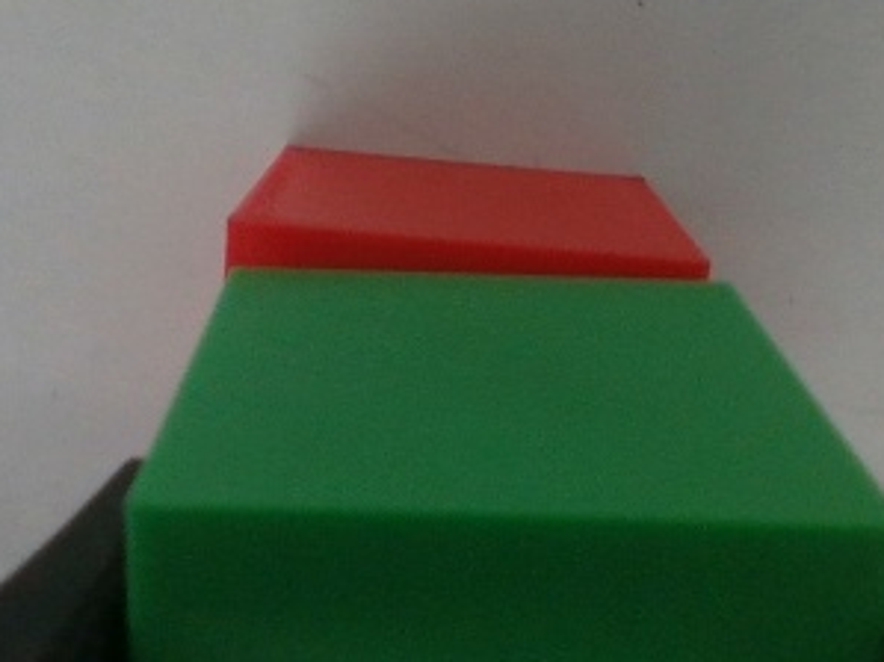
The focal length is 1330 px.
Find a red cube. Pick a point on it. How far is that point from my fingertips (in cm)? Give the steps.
Where the fingertips would meet: at (480, 559), depth ~ 11.9 cm
Red cube: at (465, 220), depth ~ 15.3 cm
Forward = object depth - fingertip depth = 15.3 - 11.9 = 3.4 cm
Right of the fingertips ~ 0.0 cm
Down from the fingertips ~ -3.0 cm
Total distance = sqrt(forward**2 + right**2 + down**2) = sqrt(3.4**2 + 0.0**2 + (-3.0)**2) = 4.5 cm
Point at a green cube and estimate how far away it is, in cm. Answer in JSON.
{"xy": [510, 500], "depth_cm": 9.2}
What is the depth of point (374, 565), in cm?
9.0
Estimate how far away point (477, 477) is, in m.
0.095
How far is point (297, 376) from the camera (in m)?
0.112
